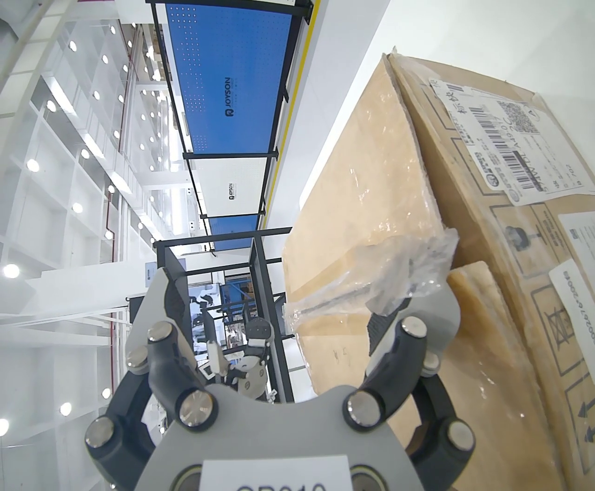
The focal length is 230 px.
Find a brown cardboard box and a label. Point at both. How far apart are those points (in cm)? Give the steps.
Brown cardboard box: pixel (521, 242), depth: about 9.1 cm
Label: pixel (310, 473), depth: about 4.8 cm
Offset in the image plane: about 11.0 cm
Depth offset = 9.1 - 4.8 = 4.3 cm
Distance = sqrt(offset in the image plane^2 + depth offset^2) = sqrt(11.0^2 + 4.3^2) = 11.8 cm
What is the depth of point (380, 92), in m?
0.128
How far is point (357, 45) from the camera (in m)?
1.284
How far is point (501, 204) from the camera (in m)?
0.096
